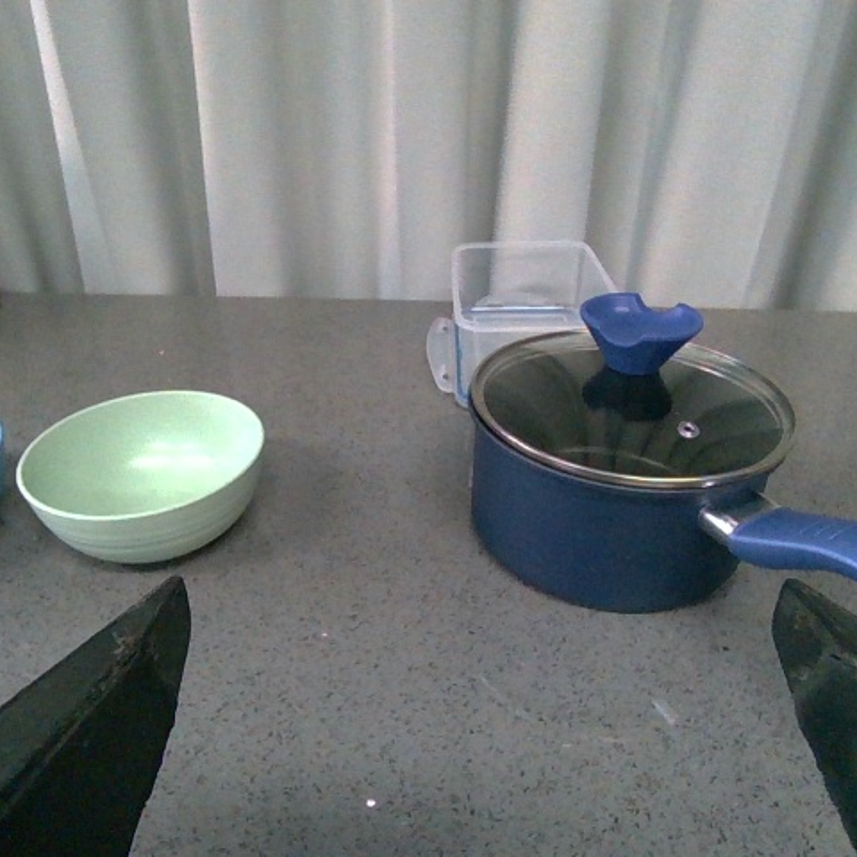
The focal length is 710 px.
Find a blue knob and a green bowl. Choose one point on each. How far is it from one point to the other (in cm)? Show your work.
Blue knob: pixel (636, 338), depth ≈ 35.4 cm
Green bowl: pixel (141, 477), depth ≈ 45.7 cm
Gap in the image plane ≈ 29.5 cm
Depth gap = 45.7 - 35.4 = 10.3 cm
Distance = √(gap in the image plane² + depth gap²) = √(29.5² + 10.3²) = 31.2 cm
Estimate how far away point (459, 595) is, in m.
0.385
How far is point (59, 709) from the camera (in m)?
0.072
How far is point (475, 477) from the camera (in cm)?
40.6
